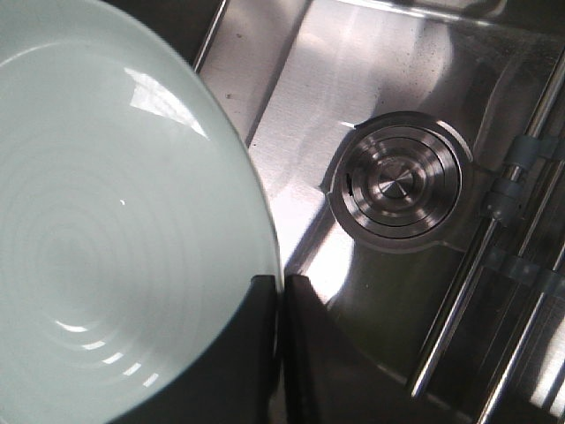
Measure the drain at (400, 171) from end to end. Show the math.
Actual size ~ 12.8 cm
Endpoints: (373, 244), (423, 114)
Size in pixels = sqrt((423 - 373)**2 + (244 - 114)**2) = 139 px
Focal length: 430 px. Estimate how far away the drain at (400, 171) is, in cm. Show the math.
Depth = focal length * actual size / size in pixels = 430 * 12.8 / 139 = 39.6 cm
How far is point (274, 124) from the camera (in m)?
0.458
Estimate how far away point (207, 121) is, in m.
0.129
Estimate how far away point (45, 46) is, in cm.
15.4
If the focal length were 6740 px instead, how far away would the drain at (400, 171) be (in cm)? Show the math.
Depth = focal length * actual size / size in pixels = 6740 * 12.8 / 139 = 620.7 cm
